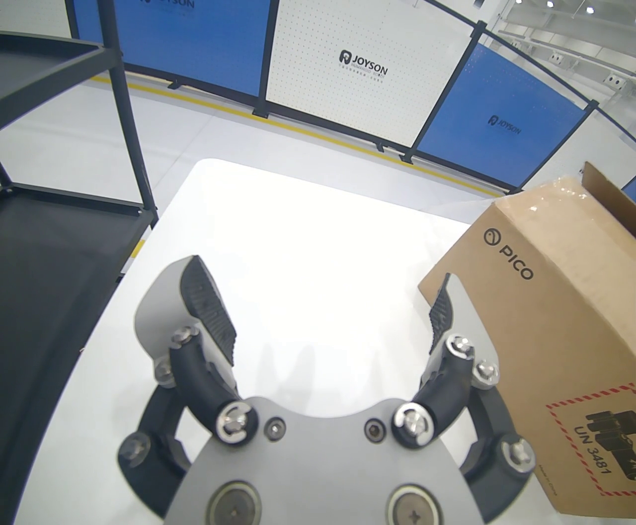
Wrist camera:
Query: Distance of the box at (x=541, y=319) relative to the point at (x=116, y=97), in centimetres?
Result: Around 71 cm
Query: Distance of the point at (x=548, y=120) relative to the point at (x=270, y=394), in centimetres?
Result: Around 330 cm
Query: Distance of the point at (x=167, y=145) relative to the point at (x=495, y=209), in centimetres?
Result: Around 180 cm
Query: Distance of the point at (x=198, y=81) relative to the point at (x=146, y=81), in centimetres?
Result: Around 45 cm
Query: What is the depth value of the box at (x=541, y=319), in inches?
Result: Around 8 in
